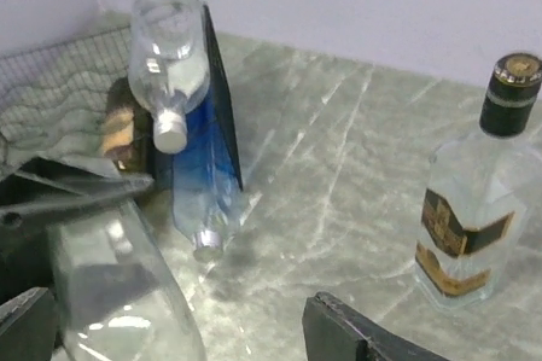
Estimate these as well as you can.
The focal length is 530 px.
**Determine the axial distance between the fingertips and the bottle seen at (490, 170).**
19.4 cm.

**Find the depth of the black-and-gold label seen at (459, 240).**
42.1 cm.

**Would you say the bottle seen at (490, 170) is left or right of the gripper?**
Right.

